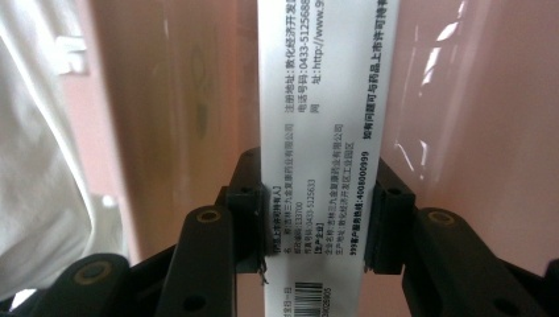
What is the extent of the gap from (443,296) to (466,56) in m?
0.166

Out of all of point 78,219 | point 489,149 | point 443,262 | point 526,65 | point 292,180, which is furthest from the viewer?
point 78,219

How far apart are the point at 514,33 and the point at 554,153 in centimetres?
8.8

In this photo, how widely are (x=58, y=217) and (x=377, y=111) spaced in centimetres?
25.1

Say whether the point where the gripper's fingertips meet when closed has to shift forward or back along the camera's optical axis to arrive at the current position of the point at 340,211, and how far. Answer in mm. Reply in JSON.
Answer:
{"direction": "back", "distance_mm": 32}

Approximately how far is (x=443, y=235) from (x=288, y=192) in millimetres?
39

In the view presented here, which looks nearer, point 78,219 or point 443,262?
point 443,262

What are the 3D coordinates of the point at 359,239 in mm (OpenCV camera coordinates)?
(23, 24, 84)

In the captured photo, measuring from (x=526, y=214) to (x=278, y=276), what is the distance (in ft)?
0.719

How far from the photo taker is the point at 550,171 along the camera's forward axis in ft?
0.641

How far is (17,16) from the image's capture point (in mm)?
171

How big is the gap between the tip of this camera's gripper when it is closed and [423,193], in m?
0.139

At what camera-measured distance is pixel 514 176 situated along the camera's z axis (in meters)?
0.199

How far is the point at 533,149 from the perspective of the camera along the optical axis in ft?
0.624

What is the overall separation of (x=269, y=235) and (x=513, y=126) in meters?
0.190

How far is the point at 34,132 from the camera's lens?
0.633ft

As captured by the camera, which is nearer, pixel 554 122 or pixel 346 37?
pixel 346 37

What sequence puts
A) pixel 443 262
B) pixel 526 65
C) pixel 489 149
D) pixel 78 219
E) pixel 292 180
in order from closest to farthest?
pixel 443 262, pixel 292 180, pixel 526 65, pixel 489 149, pixel 78 219

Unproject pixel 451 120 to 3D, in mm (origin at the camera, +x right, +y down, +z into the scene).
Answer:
(113, -24, 187)

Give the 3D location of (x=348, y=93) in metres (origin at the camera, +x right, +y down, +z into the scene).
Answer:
(0.017, -0.016, 0.069)

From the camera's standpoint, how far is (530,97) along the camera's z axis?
0.578 feet

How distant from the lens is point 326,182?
78 millimetres

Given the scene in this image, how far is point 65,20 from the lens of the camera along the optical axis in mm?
177

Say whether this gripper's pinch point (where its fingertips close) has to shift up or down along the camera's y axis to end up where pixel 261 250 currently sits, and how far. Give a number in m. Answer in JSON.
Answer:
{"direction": "down", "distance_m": 0.020}

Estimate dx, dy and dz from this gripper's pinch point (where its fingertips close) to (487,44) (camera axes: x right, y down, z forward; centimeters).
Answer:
(11.3, -7.3, 5.4)

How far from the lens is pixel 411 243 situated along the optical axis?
2.95 inches

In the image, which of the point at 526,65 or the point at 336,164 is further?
the point at 526,65
